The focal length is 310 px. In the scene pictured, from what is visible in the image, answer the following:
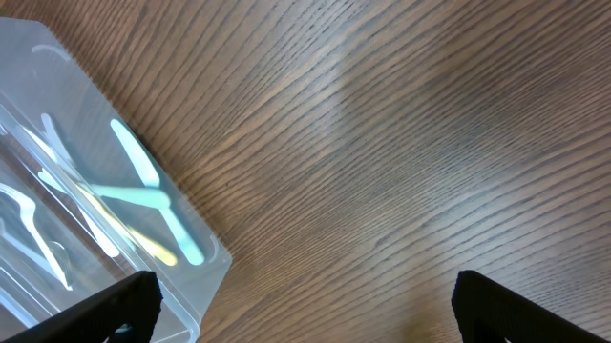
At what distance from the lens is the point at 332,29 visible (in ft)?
0.741

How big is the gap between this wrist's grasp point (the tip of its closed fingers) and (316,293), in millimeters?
262

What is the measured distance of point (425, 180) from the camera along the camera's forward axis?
0.841 ft

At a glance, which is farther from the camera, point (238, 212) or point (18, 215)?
point (18, 215)

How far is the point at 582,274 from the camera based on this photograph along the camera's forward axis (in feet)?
0.844

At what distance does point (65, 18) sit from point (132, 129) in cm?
10.8

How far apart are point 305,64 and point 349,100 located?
0.147ft

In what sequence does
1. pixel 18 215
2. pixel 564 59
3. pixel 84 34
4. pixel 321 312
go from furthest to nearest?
pixel 18 215
pixel 321 312
pixel 84 34
pixel 564 59

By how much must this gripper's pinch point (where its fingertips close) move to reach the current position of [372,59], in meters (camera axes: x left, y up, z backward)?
(-0.052, 0.117, -0.133)

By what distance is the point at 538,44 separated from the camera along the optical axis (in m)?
0.200

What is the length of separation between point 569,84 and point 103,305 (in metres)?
0.277

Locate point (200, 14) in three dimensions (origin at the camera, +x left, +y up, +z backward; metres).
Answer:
(0.081, 0.124, -0.244)

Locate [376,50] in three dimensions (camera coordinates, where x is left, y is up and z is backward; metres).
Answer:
(-0.054, 0.088, -0.225)

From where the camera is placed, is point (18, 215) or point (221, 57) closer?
point (221, 57)

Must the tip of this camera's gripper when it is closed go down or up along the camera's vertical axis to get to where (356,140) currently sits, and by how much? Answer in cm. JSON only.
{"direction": "up", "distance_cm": 6.0}

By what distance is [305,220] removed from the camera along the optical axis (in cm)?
30.1

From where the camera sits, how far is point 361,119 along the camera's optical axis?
9.76 inches

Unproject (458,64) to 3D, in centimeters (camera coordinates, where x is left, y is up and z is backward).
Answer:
(-11.0, 7.5, -21.6)

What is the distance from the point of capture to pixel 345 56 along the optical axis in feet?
0.759

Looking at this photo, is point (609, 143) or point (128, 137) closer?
point (609, 143)

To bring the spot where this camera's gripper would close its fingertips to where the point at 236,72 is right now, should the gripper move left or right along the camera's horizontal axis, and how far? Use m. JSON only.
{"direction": "left", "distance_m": 0.055}

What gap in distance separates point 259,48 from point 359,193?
148 millimetres

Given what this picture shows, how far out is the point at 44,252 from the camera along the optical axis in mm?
424

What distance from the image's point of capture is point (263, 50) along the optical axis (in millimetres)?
244

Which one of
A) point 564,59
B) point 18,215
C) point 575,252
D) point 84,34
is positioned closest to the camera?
point 564,59

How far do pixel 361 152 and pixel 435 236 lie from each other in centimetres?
10.3

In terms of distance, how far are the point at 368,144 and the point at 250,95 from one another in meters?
0.107
